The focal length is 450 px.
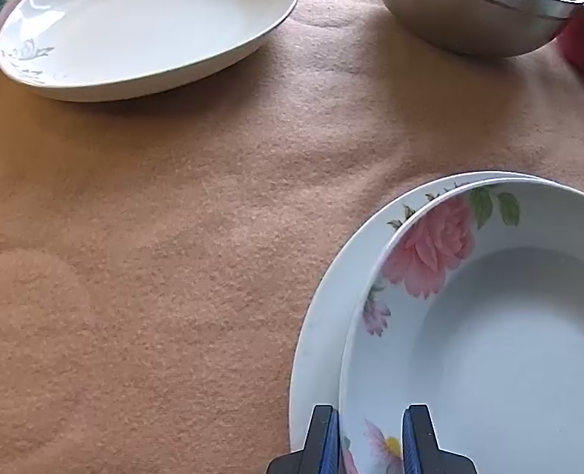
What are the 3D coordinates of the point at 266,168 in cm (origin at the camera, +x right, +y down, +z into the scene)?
(-1.2, -3.1, 20.1)

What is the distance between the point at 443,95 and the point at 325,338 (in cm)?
17.1

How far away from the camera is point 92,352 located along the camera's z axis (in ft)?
0.510

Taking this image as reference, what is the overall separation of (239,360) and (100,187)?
10.1cm

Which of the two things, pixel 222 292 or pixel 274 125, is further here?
pixel 274 125

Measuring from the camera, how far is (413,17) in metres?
0.242

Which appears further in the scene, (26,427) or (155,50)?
(155,50)

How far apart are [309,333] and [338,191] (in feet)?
0.265

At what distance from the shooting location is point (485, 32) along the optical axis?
22.0 centimetres

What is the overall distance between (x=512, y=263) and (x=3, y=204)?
0.756ft

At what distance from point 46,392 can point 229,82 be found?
16.9 cm

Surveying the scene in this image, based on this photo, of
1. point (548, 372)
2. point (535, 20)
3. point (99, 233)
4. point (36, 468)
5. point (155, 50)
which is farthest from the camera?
point (155, 50)

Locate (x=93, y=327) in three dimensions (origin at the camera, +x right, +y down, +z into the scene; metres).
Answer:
(-0.078, 0.032, 0.160)

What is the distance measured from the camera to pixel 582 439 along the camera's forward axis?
139mm

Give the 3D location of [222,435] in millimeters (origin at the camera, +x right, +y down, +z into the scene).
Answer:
(-26, 68, 144)

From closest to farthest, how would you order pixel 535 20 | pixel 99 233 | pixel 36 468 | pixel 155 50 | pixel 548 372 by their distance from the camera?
pixel 36 468
pixel 548 372
pixel 99 233
pixel 535 20
pixel 155 50

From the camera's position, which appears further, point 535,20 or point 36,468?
point 535,20

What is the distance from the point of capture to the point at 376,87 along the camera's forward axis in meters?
0.234

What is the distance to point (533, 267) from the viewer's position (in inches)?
6.51

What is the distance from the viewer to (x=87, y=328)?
0.525 feet

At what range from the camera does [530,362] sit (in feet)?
0.505

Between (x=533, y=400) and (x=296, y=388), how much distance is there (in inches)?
3.78

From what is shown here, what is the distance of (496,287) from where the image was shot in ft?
0.531
